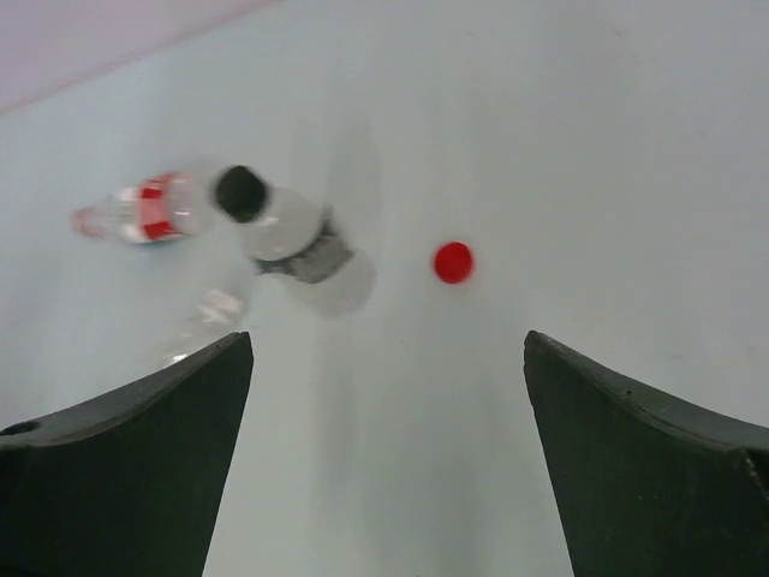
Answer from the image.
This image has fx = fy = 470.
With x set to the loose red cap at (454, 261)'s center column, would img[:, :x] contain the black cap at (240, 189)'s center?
yes
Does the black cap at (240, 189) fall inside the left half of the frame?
yes
